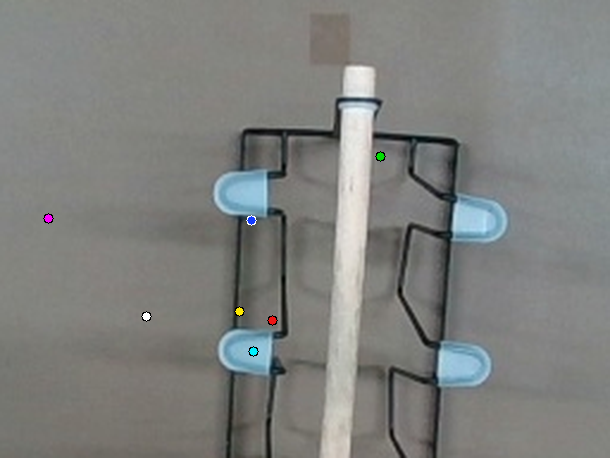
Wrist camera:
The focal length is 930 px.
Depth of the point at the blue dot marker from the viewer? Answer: Approx. 571 millimetres.
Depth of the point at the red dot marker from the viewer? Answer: Approx. 572 millimetres.
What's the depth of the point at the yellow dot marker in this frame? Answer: Approx. 572 millimetres.
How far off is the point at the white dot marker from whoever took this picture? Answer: Approx. 574 millimetres.
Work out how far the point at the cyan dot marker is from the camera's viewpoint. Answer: Approx. 520 millimetres.
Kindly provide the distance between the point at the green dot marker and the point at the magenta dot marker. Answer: Approx. 208 millimetres.
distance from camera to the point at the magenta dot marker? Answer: Approx. 576 millimetres.
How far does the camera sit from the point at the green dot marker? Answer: Approx. 568 millimetres.
